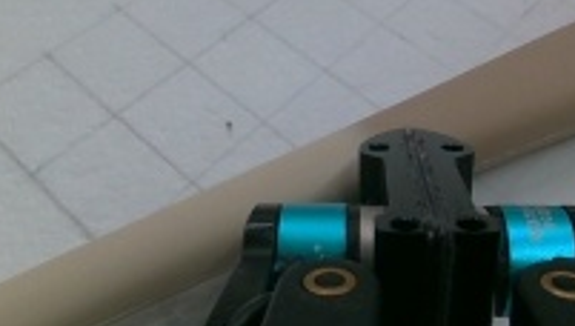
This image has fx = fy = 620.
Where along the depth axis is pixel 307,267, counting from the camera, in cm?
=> About 7.2 centimeters
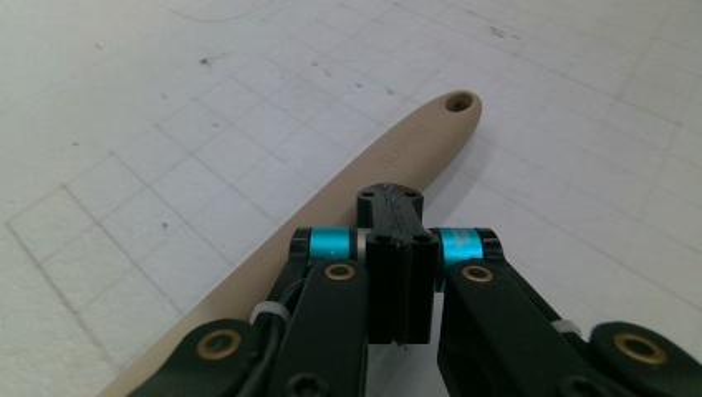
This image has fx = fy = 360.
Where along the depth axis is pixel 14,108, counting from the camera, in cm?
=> About 15.2 centimeters
